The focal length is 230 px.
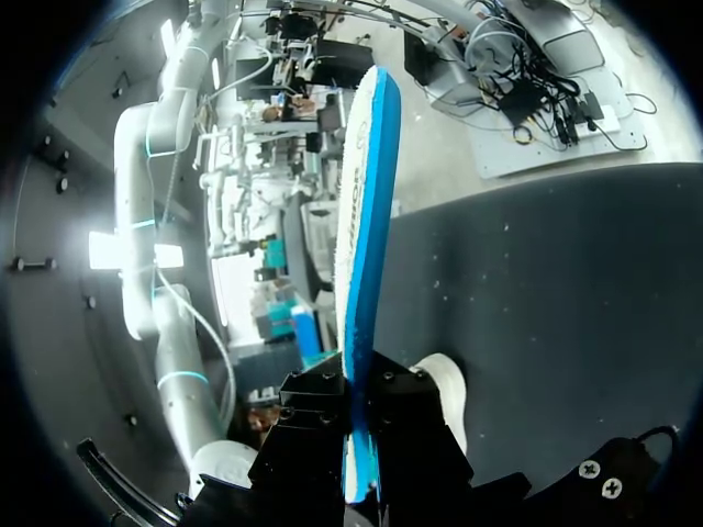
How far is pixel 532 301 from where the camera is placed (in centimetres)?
18.1

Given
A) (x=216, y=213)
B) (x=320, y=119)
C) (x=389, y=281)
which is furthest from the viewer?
(x=320, y=119)

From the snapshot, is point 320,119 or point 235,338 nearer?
point 320,119

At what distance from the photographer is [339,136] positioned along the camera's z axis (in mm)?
1782

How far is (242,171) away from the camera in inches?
62.96

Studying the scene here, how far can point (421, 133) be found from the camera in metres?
1.218

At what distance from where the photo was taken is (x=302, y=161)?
3.165 metres

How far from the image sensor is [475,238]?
0.244 meters

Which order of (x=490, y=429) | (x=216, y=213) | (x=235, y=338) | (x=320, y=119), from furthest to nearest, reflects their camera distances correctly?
1. (x=235, y=338)
2. (x=320, y=119)
3. (x=216, y=213)
4. (x=490, y=429)

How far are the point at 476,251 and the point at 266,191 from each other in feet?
15.631

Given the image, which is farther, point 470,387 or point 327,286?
point 327,286

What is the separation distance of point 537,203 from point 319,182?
3284mm

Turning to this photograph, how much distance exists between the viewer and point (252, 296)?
16.165 ft

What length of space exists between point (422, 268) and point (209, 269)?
5130mm

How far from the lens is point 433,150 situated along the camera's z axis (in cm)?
116.4

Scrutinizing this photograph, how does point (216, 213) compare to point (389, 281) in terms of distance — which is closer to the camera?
point (389, 281)

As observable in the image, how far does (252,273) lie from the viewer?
4.848 metres

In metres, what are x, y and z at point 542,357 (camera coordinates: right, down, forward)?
(0.186, 0.089, 0.167)

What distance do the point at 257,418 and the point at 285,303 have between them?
113.13 inches

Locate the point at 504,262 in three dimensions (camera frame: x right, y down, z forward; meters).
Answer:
(0.154, -0.007, 0.210)

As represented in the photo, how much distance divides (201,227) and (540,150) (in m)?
5.409

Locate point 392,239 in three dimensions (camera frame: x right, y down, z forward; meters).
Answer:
(0.063, -0.054, 0.416)

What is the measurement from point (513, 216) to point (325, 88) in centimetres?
227.5
